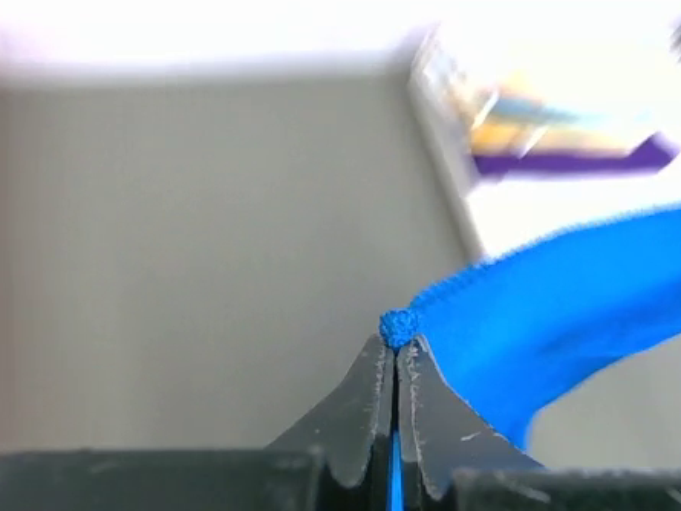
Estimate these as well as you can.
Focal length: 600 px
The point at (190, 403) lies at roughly 52.6 centimetres from the camera.
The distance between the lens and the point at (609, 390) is 60.8 centimetres.
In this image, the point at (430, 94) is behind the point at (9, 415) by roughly 18.3 centimetres.
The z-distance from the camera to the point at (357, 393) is 10.2 centimetres.
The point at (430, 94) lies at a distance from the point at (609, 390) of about 38.2 centimetres.
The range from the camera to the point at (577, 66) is 68.5 centimetres.
